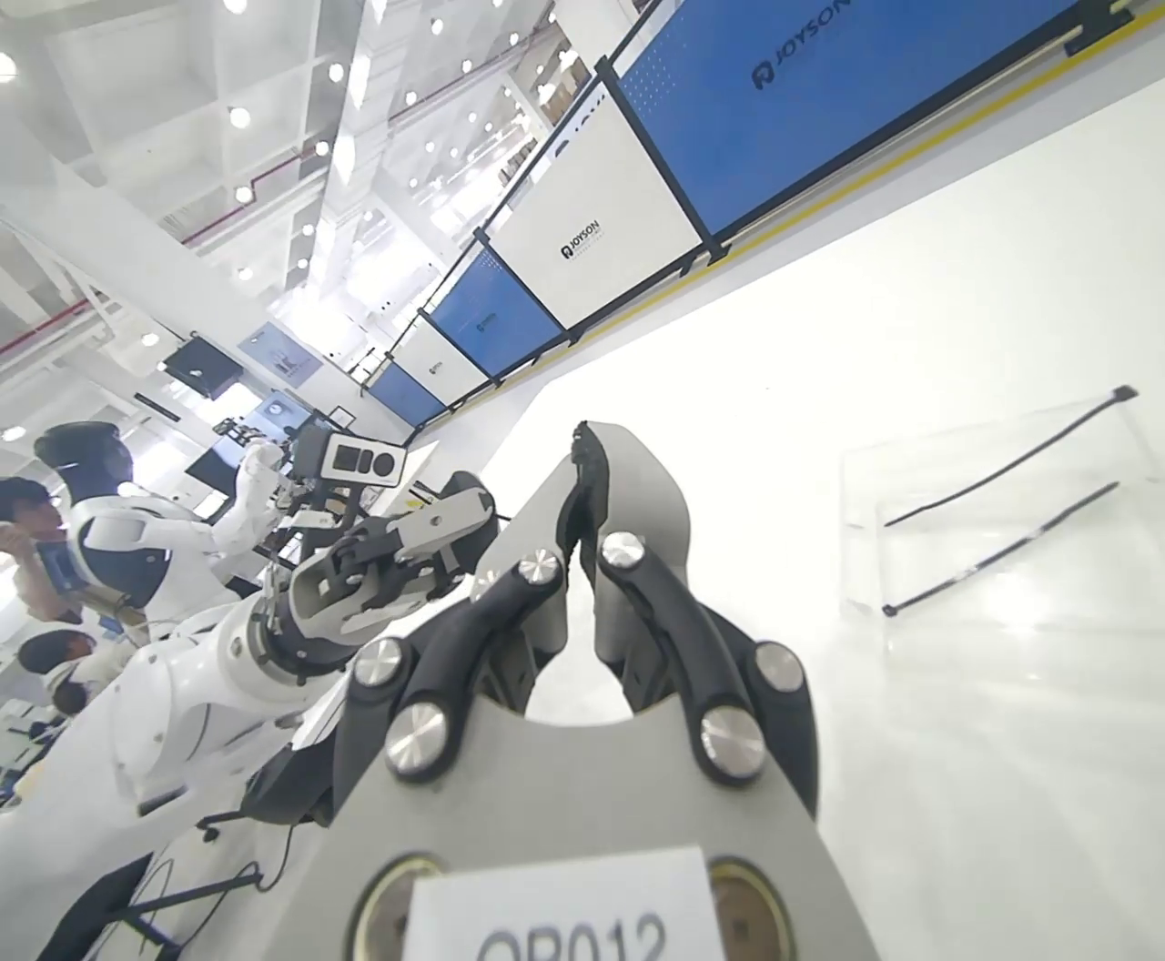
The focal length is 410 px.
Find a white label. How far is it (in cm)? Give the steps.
Position in the image: (644, 905)
Edges: (411, 904), (713, 904)
Size in pixels = 713 - 411 = 302 px
Actual size ~ 3.2 cm
Depth = focal length * actual size / size in pixels = 410 * 3.2 / 302 = 4.3 cm
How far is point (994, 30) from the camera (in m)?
1.211
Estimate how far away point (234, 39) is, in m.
2.883
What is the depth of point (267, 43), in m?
3.071
